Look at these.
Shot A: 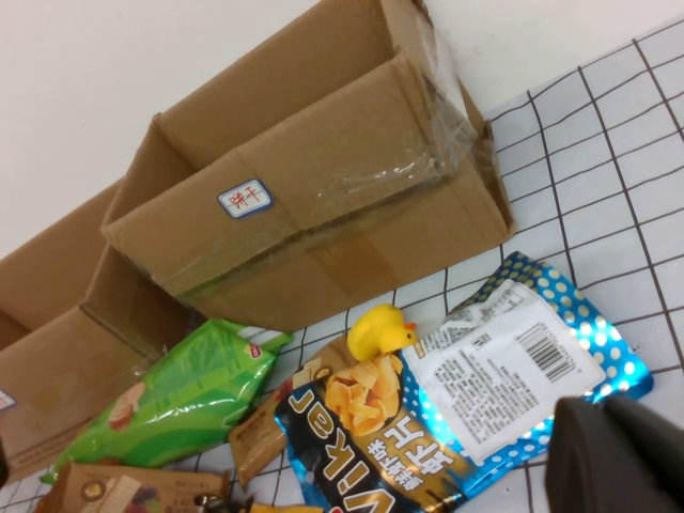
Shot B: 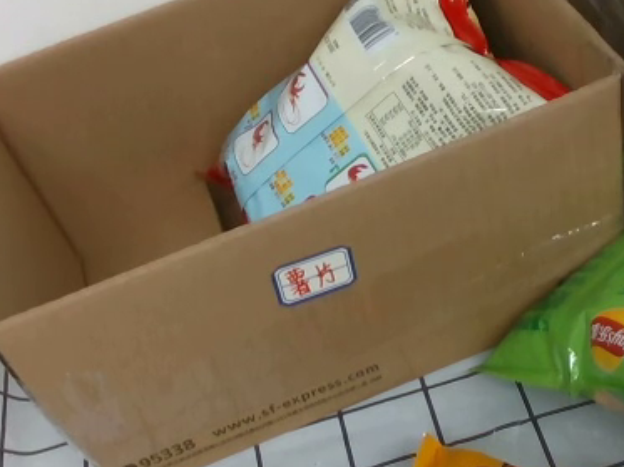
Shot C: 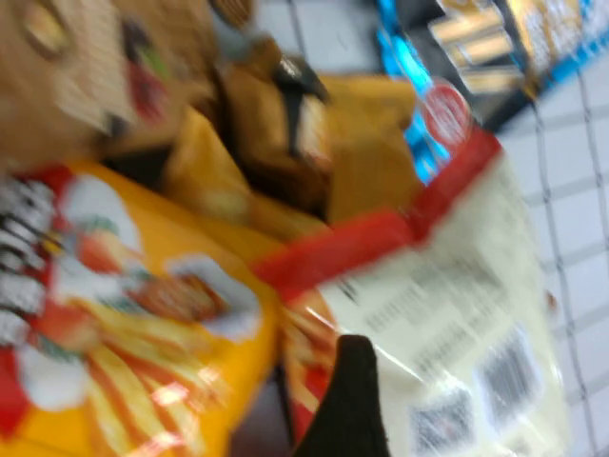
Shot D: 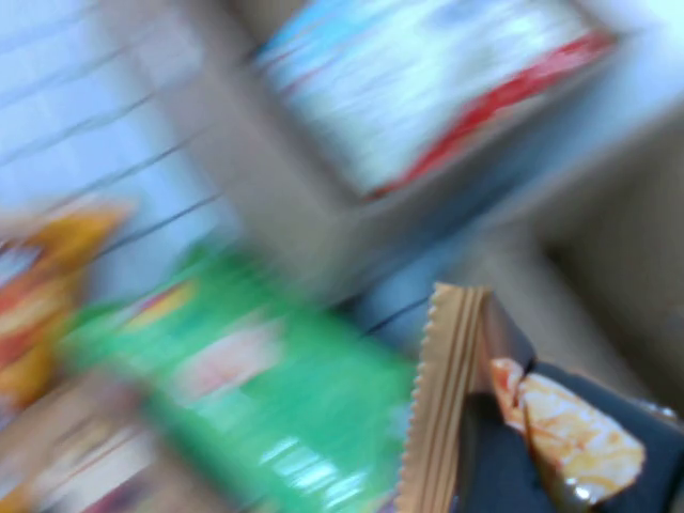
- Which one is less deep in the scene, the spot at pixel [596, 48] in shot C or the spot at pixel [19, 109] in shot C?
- The spot at pixel [19, 109] in shot C
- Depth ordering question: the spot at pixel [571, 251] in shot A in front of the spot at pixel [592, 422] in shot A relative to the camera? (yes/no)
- No
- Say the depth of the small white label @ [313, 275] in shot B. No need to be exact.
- Approximately 47 centimetres
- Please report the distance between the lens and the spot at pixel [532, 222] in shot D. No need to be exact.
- Approximately 30 centimetres
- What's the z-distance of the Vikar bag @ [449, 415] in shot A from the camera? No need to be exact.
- Approximately 39 centimetres
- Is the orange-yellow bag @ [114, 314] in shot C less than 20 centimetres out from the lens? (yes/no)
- Yes
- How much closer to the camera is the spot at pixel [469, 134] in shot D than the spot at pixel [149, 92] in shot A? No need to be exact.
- 25 centimetres
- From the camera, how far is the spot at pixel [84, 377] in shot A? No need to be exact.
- Approximately 60 centimetres
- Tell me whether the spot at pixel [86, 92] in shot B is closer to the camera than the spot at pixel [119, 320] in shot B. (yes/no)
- No
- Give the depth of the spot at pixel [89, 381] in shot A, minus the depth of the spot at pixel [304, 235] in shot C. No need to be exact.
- 38 centimetres
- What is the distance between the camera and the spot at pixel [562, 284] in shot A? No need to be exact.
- Approximately 39 centimetres
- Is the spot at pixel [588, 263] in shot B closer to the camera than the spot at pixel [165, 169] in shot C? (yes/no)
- No
